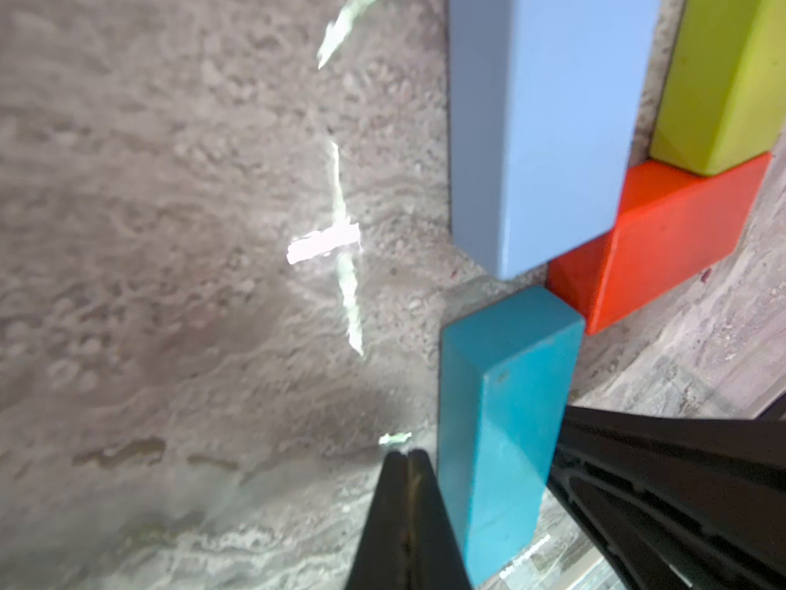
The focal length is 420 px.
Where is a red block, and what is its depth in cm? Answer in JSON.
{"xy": [681, 215], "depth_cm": 9.3}
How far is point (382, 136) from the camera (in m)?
0.06
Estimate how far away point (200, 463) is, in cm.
7.2
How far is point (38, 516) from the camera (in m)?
0.06
